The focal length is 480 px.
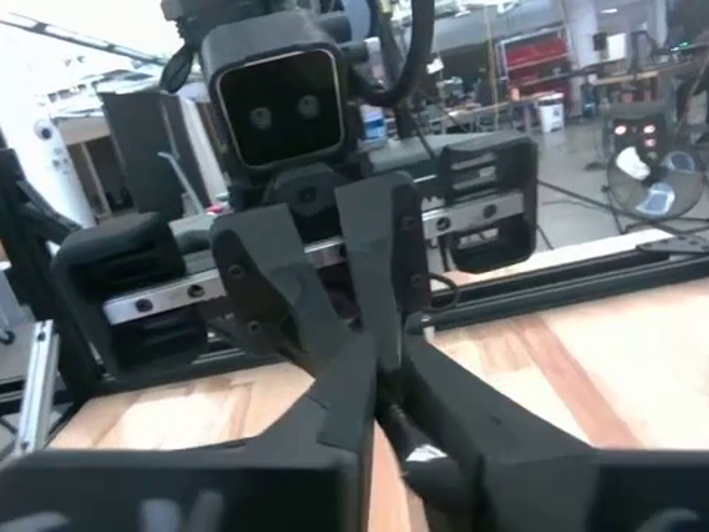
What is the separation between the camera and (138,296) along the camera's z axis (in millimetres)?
177

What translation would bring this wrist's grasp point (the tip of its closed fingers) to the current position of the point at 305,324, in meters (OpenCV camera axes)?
(-0.022, -0.002, 0.028)

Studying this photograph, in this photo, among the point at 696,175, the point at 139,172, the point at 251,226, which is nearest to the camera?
the point at 251,226

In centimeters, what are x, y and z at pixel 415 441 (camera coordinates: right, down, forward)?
(1.0, 3.0, 8.2)

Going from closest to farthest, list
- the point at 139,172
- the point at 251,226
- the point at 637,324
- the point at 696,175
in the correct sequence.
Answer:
the point at 251,226, the point at 637,324, the point at 696,175, the point at 139,172

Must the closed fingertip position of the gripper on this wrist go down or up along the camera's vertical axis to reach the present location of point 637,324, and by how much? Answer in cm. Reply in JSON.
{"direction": "down", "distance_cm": 3.7}

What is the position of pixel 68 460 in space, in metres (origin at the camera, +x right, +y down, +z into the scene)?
(-0.021, 0.014, 0.034)

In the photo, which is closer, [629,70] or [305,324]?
[305,324]

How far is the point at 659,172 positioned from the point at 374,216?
11.067 feet

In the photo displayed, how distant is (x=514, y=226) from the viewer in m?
0.203

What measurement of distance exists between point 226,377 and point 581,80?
4.517m

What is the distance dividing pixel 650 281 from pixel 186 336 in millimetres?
507

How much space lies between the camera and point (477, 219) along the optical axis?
0.646 feet

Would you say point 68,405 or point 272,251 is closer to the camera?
point 272,251

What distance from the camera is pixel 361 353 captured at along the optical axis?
9.2cm

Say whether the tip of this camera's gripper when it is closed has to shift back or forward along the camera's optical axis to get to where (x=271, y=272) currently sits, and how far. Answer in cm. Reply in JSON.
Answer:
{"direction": "forward", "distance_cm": 4.3}

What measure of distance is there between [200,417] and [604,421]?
14.09 inches

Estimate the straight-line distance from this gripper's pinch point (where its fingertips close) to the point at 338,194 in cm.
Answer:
7.4

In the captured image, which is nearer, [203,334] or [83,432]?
[203,334]

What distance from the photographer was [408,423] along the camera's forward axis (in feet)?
0.288

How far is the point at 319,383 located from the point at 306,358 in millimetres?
74

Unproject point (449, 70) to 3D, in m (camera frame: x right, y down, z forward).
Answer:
(0.840, -1.735, 4.254)

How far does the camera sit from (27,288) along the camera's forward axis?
0.515 meters

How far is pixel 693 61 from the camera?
3.734 metres

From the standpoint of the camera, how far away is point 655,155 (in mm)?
3000

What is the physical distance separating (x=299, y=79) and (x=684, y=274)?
0.514 m

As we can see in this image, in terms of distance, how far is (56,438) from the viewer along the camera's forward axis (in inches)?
19.25
